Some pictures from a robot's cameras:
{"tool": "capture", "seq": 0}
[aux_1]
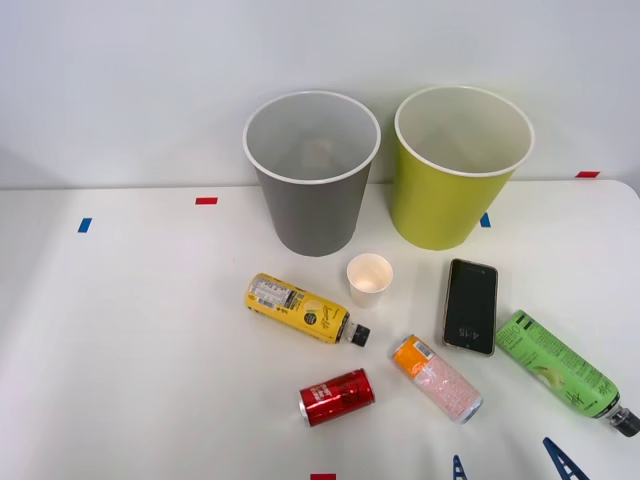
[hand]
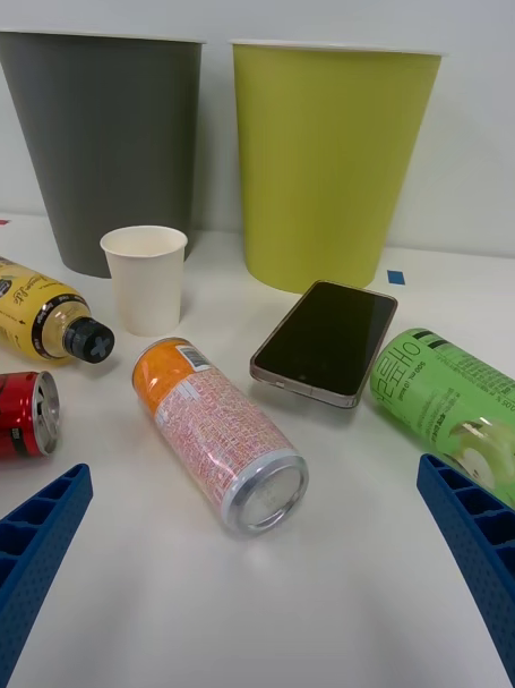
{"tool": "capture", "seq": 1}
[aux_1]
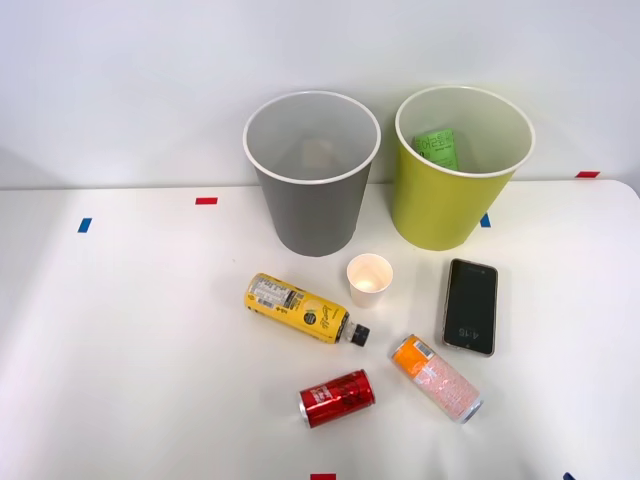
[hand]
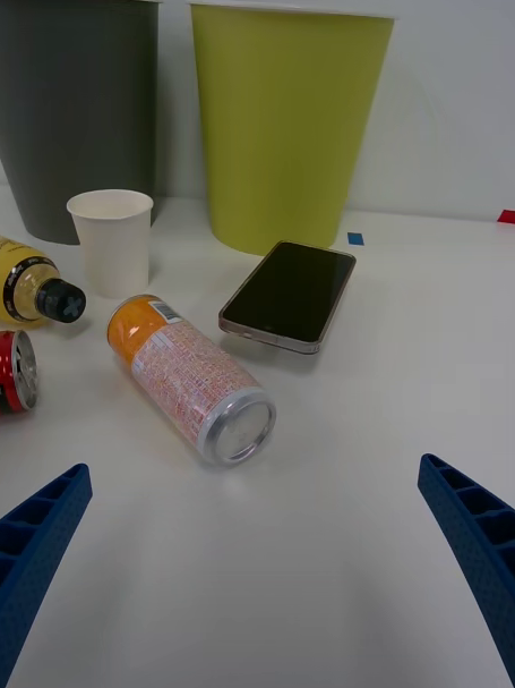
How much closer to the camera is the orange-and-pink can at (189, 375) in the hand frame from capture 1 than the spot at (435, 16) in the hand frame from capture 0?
21.1 centimeters
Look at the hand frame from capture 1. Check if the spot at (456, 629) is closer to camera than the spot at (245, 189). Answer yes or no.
yes
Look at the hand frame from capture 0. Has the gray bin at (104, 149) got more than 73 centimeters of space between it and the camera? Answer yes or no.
no
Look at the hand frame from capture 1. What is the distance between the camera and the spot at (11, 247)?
approximately 34.9 centimeters
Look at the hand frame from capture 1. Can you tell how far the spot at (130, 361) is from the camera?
approximately 29.5 centimeters
